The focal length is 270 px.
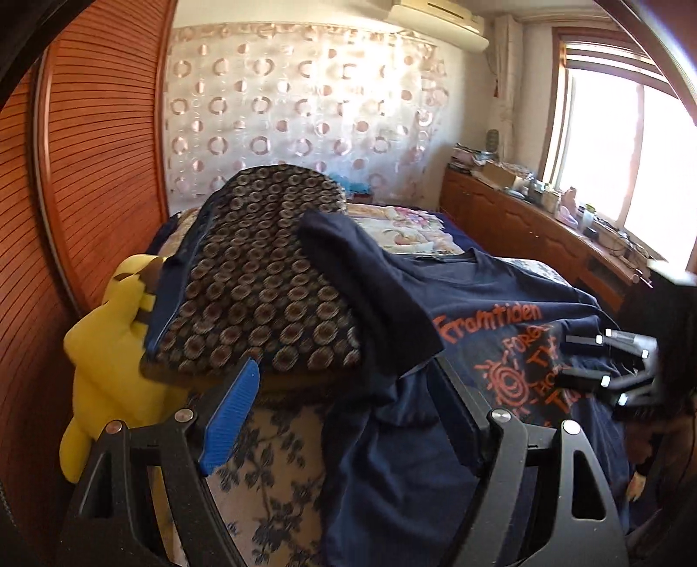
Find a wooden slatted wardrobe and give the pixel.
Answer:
(87, 196)

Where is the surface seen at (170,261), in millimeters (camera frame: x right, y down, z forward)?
(-180, -33, 237)

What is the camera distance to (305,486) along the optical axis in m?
0.155

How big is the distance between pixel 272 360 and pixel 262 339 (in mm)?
18

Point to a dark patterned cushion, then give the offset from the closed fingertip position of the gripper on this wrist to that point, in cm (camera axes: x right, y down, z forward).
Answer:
(262, 284), offset (-7.0, -4.2, 9.7)

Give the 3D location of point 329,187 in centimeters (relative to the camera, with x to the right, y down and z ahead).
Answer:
(-2.0, -15.3, 37.2)

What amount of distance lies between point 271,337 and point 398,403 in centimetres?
11.4

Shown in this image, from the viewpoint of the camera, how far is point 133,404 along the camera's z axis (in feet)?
0.821

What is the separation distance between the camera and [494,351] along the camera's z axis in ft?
0.916

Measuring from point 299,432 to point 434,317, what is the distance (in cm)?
20.2

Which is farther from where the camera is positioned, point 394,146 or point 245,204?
point 394,146

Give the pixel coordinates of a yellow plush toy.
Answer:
(105, 358)

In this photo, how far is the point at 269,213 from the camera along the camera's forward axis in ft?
1.046

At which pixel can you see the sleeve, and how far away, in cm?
(370,288), 22.0 cm

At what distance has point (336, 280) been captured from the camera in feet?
0.758

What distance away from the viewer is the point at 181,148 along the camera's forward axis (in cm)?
161.7

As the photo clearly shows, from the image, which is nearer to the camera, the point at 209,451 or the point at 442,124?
the point at 209,451

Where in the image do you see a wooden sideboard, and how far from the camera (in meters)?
(545, 231), 1.269 meters

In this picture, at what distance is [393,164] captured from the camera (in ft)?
6.756

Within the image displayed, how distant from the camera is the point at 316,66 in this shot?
4.885 ft

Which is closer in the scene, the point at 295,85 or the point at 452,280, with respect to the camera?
the point at 452,280

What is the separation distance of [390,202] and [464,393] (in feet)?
7.680
